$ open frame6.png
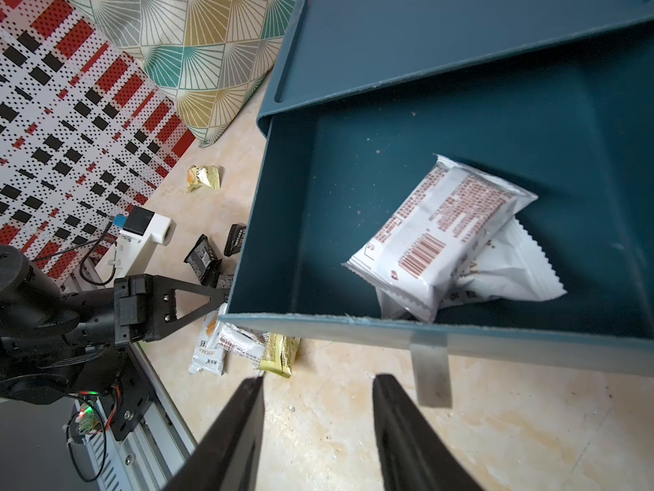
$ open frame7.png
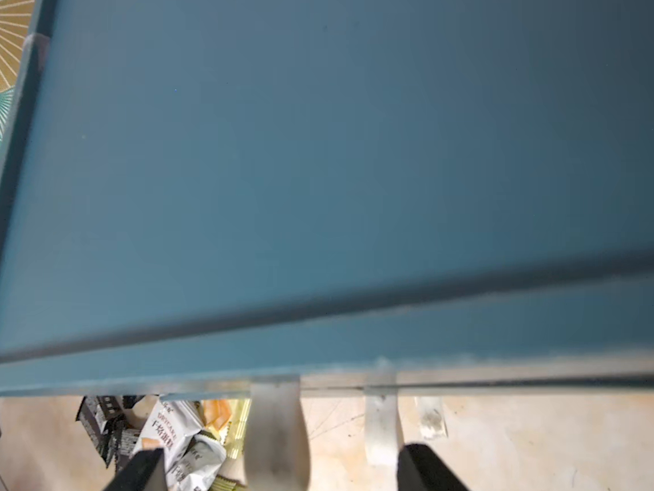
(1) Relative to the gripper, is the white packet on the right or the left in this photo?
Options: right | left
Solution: left
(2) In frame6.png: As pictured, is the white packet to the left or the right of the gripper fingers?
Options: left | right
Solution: right
